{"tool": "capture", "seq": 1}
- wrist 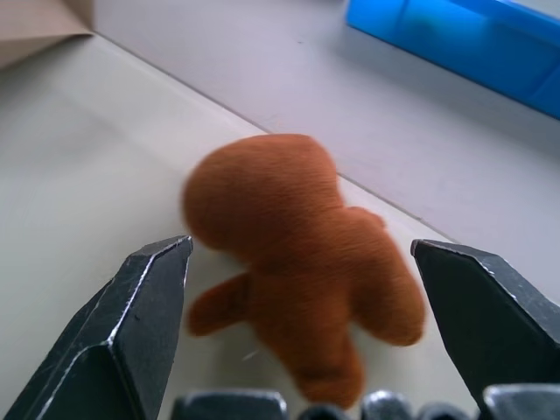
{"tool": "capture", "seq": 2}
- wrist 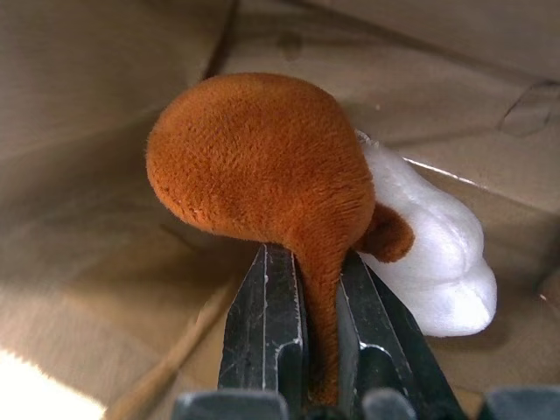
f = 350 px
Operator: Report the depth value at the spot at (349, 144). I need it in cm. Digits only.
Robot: 8.6
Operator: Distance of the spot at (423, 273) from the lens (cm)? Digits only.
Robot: 11.9
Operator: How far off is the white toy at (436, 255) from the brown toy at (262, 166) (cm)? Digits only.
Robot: 7.3
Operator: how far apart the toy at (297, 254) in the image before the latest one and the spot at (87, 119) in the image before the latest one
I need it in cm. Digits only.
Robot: 14.8
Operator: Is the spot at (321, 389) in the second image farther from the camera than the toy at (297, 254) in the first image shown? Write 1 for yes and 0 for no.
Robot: 0
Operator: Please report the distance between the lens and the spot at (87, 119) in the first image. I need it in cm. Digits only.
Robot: 18.9
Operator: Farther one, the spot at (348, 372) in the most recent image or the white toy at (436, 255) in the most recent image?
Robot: white toy at (436, 255) in the most recent image
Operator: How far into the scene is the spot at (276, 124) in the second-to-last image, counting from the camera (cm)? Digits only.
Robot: 20.1
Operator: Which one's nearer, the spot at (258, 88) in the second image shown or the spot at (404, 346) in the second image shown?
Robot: spot at (404, 346) in the second image shown
